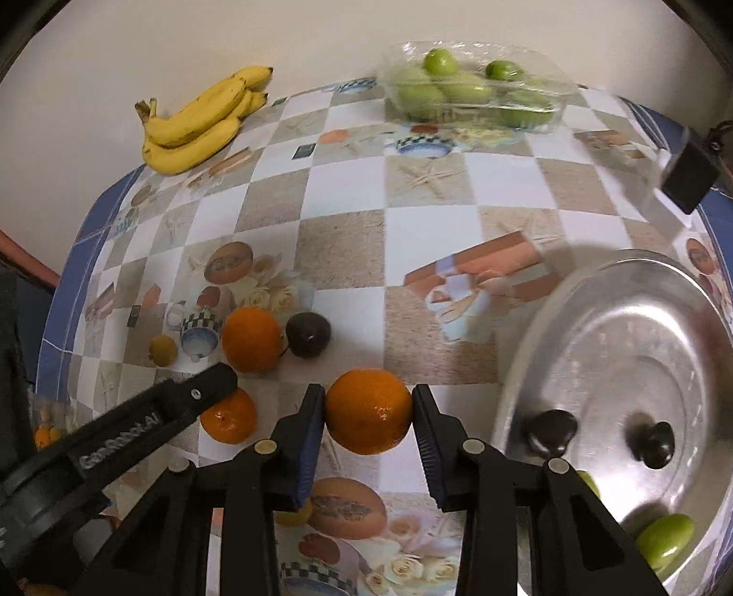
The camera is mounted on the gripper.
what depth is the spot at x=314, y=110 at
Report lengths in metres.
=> About 0.298 metres
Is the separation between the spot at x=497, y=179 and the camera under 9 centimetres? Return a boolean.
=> False
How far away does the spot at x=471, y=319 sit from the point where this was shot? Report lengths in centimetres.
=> About 16.3 centimetres
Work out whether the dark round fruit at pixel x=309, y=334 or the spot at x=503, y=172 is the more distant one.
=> The spot at x=503, y=172
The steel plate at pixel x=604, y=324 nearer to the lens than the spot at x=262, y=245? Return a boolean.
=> True
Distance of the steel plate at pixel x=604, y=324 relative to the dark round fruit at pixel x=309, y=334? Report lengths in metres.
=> About 0.184 metres
